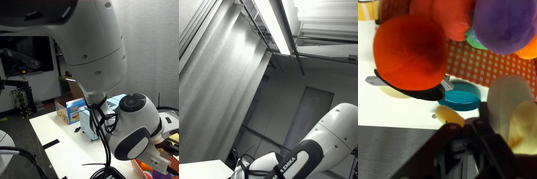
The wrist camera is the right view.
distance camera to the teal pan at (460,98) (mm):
516
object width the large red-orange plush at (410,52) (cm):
7
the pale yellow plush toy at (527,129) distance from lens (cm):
13
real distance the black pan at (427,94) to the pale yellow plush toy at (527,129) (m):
0.26
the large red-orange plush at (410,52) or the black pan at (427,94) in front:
large red-orange plush
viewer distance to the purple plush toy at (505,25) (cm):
18
